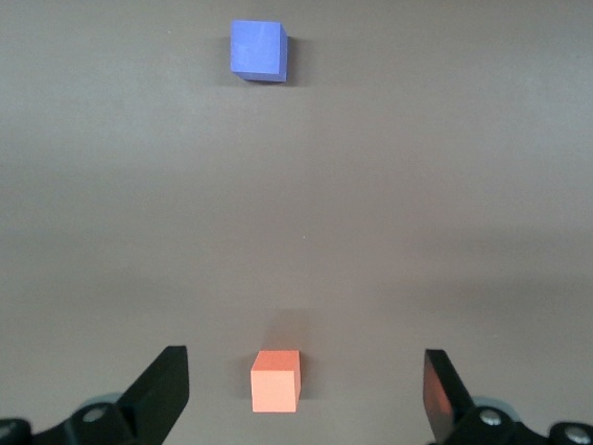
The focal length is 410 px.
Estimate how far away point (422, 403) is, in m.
0.62
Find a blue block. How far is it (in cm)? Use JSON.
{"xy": [258, 47], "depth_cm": 48.4}
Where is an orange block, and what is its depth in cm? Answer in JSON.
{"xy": [275, 373], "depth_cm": 55.6}
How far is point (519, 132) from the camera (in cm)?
55.2
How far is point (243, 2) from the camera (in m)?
0.53
